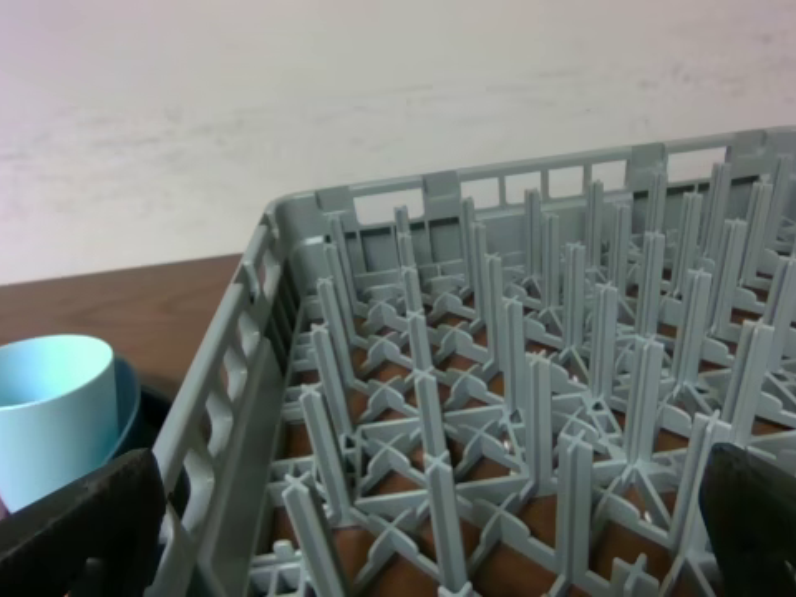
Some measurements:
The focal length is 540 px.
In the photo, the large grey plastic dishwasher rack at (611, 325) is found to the right of the gripper.
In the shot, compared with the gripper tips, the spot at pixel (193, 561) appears lower.
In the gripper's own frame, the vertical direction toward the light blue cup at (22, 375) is down.
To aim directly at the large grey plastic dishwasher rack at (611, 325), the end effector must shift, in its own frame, down.
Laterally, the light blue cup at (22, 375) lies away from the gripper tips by 9 in left.
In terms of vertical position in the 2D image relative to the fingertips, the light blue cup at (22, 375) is further up.
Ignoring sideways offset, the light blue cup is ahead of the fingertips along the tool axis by 7 in.
